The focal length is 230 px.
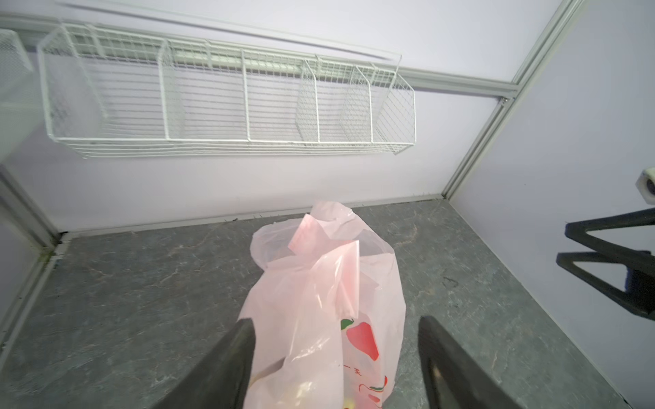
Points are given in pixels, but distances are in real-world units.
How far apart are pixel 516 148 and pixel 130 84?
0.967m

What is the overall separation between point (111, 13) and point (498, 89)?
86.2cm

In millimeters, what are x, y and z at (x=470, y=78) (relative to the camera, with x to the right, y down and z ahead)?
(371, -305, 611)

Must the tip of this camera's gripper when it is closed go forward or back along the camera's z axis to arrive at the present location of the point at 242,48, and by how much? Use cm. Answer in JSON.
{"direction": "forward", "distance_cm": 30.9}

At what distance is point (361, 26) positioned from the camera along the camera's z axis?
455 millimetres

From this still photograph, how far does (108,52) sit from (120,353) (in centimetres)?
45.7

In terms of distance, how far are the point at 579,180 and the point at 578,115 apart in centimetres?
15.1

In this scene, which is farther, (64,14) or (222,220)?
(222,220)

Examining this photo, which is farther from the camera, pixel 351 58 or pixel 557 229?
pixel 557 229

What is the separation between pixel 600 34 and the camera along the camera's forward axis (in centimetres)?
53.0

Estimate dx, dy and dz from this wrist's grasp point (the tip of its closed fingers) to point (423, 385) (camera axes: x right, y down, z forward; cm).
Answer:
(17.9, 28.1, 34.9)

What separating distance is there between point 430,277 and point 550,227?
1.158ft

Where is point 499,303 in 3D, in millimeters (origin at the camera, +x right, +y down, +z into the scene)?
(448, 253, 609)

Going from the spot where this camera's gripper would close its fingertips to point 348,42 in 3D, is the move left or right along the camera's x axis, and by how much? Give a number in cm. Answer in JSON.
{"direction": "right", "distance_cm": 3.6}

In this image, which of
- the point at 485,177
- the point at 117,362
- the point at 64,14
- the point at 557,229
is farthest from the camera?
the point at 485,177

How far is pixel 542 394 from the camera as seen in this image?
472mm

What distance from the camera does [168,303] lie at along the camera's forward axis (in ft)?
1.500

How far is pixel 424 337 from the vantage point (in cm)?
8.8

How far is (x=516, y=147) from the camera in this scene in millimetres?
703

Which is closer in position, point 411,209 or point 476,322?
point 476,322

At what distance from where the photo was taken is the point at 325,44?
45.4 cm

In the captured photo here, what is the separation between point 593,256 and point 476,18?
527 mm

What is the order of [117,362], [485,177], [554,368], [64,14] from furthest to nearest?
1. [485,177]
2. [554,368]
3. [117,362]
4. [64,14]

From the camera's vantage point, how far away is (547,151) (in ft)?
2.068

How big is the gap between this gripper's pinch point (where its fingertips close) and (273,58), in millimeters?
462

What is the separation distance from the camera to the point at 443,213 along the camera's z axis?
2.735 feet

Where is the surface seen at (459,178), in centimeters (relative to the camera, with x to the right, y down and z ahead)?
(49.0, -8.4, 87.6)
